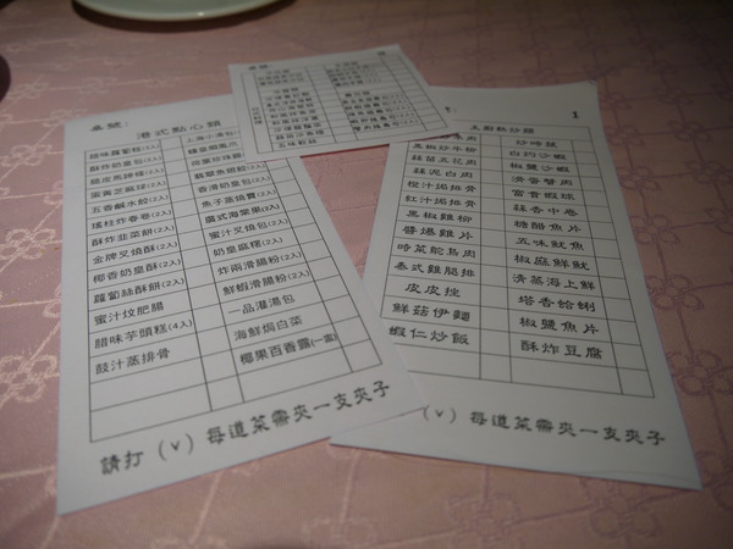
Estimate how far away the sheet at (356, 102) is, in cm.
31.1
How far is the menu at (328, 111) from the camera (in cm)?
31.1
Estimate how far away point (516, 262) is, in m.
0.233
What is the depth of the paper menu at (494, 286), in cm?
23.6
